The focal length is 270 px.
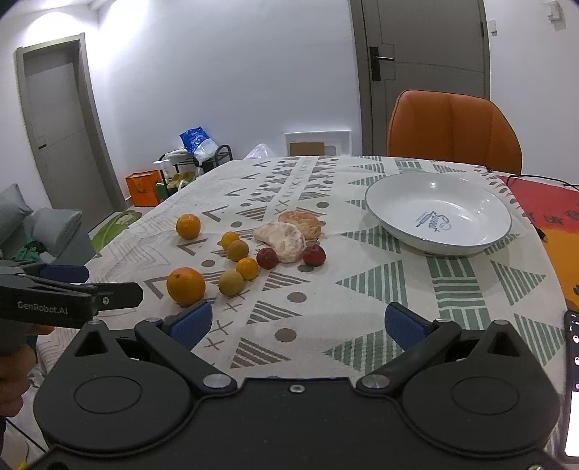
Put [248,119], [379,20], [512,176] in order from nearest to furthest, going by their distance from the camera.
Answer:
[512,176]
[379,20]
[248,119]

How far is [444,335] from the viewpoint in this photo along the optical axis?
0.244ft

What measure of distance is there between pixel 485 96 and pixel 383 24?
31.79 inches

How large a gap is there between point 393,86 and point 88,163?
280.6 cm

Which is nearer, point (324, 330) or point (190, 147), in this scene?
point (324, 330)

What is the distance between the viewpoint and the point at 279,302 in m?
0.267

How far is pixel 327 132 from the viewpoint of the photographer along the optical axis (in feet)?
5.703

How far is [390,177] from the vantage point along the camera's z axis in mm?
403

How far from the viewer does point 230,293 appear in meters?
0.277

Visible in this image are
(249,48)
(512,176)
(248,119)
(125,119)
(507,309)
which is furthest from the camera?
(125,119)

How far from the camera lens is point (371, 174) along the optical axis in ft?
1.661

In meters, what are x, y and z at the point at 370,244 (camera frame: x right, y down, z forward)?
(0.091, 0.007, 0.327)

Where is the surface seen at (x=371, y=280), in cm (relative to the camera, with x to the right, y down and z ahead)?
(7.8, 4.4, 27.5)

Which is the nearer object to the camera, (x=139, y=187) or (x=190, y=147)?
(x=190, y=147)

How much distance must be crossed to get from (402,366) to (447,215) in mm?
359

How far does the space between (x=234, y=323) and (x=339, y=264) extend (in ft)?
0.439

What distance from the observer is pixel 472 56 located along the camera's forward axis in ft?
3.768

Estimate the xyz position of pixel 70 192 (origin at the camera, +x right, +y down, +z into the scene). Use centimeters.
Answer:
(-218.4, -44.8, 189.7)

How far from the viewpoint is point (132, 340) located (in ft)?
0.244

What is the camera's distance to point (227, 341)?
0.229 m

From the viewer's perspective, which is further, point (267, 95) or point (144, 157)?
point (144, 157)

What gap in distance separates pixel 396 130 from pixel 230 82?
1.532 metres

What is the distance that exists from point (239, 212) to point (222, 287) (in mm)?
182
